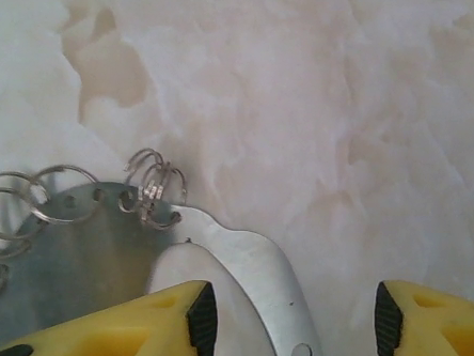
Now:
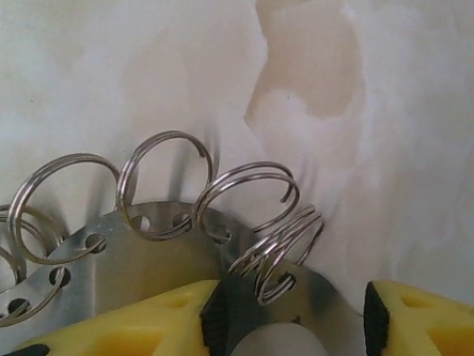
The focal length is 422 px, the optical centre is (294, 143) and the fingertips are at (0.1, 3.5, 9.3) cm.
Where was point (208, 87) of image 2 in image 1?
[48, 110]
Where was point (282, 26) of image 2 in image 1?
[84, 60]
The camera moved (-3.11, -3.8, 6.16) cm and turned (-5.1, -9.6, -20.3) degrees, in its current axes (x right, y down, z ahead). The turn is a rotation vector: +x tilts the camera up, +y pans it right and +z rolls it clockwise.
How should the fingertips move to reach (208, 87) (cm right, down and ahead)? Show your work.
In image 1: (48, 110)
Lens distortion: small
Without the rotation = (48, 110) rotated by (5.1, 9.6, 20.3) degrees = (161, 9)
Shift in y = 9 - 87 = -78 px
Pixels from centre = 9 - 143 = -134 px
Depth = (focal length * move down - pixels from centre * move ahead) / shift = (422 * (-3.8) - (-134) * 6.16) / (-78) = (-1603.6 - (-825.44)) / (-78) = -778.16 / (-78) = 10.0 cm
Right of the camera = (x - centre x) * depth / focal length = (208 - 294) * 10.0 / 422 = -2.0 cm
Down from the camera = (y - centre y) * depth / focal length = (87 - 143) * 10.0 / 422 = -1.3 cm
From the fingertips = (right, down, depth) - fingertips = (-2.0, -1.3, 10.0) - (0.1, 3.5, 9.3) = (-2.1, -4.8, 0.7) cm
Would closing now pinch that exact spot? no
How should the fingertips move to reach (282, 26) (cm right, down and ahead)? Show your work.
In image 1: (84, 60)
Lens distortion: small
Without the rotation = (84, 60) rotated by (5.1, 9.6, 20.3) degrees = (206, -27)
Shift in x = 206 - 282 = -76 px
Pixels from centre = 206 - 294 = -88 px
Depth = (focal length * move right - pixels from centre * move ahead) / shift = (422 * (-3.11) - (-88) * 6.16) / (-76) = (-1312.42 - (-542.08)) / (-76) = -770.34 / (-76) = 10.1 cm
Right of the camera = (x - centre x) * depth / focal length = (282 - 294) * 10.1 / 422 = -0.3 cm
Down from the camera = (y - centre y) * depth / focal length = (26 - 143) * 10.1 / 422 = -2.8 cm
From the fingertips = (right, down, depth) - fingertips = (-0.3, -2.8, 10.1) - (0.1, 3.5, 9.3) = (-0.4, -6.3, 0.8) cm
Would closing now pinch that exact spot? no
